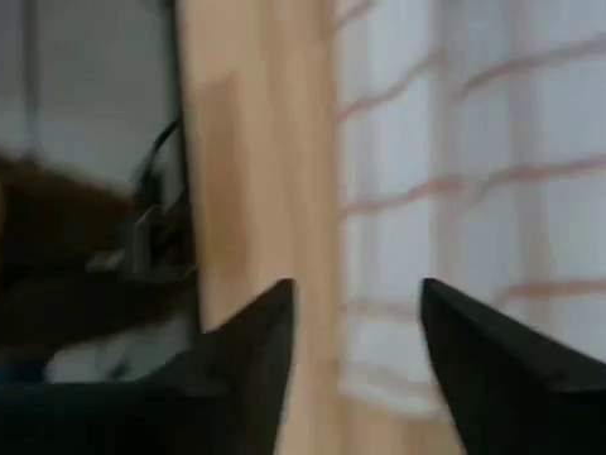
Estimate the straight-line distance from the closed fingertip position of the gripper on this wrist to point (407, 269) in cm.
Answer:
13.0

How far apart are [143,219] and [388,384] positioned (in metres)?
0.193

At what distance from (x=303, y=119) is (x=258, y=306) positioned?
0.207m

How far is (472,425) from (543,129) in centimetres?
16.8

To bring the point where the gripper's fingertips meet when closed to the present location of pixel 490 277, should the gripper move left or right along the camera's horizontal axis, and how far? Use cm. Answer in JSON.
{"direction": "right", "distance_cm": 8.0}

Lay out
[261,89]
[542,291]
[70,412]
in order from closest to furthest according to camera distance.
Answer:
[70,412] → [542,291] → [261,89]

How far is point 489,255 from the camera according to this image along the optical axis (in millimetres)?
206

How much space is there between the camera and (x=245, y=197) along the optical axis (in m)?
0.299

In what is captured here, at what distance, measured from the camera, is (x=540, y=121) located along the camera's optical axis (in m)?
0.194

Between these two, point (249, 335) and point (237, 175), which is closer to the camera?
point (249, 335)

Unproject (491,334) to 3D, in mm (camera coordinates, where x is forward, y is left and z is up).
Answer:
(71, -34, -19)

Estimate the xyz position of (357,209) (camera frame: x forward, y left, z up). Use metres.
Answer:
(0.249, -0.034, 0.011)

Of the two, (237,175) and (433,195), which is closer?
(433,195)

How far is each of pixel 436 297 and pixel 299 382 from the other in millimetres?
198

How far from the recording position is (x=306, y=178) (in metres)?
0.271

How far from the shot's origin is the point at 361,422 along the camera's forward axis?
24.4 centimetres

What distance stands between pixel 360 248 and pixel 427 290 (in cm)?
14.8

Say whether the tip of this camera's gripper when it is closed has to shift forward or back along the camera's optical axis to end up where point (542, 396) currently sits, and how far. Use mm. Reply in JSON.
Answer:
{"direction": "back", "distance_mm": 52}

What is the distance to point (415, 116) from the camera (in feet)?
0.752

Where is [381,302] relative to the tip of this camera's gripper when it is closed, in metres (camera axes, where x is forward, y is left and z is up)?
(0.130, -0.030, -0.025)

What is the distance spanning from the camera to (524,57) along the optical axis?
198 mm

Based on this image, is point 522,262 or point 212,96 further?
point 212,96

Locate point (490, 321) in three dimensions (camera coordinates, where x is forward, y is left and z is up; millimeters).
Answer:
(76, -36, -18)

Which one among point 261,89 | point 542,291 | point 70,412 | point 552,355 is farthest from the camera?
point 261,89

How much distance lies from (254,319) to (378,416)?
0.192m

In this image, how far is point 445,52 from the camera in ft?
0.724

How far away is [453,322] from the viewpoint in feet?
0.272
